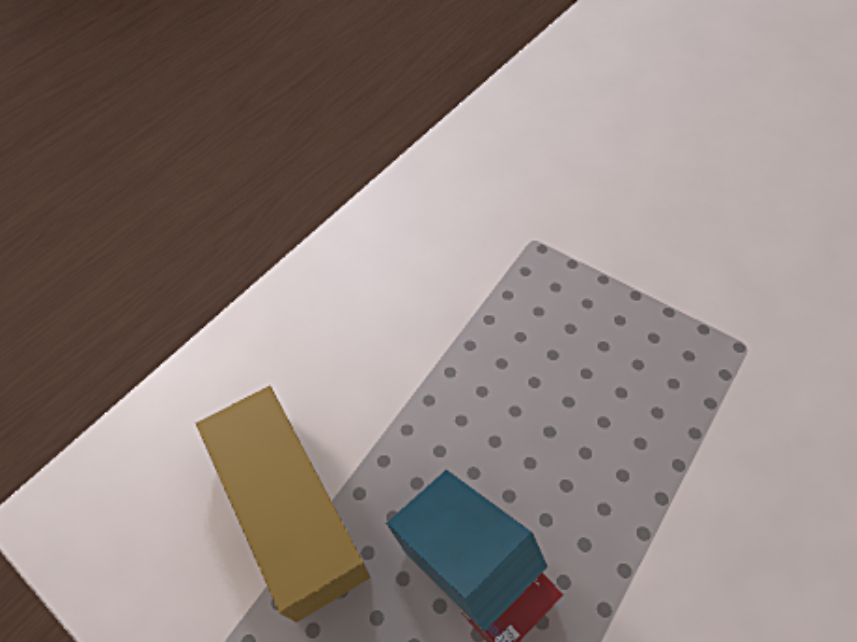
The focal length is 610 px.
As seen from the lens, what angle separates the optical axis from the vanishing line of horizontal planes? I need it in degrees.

58

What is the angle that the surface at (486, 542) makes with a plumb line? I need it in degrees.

58

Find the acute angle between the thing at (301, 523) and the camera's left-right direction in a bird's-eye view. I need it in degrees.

59

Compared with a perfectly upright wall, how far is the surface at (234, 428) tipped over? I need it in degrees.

90

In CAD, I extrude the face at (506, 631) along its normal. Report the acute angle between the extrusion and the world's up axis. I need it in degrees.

0

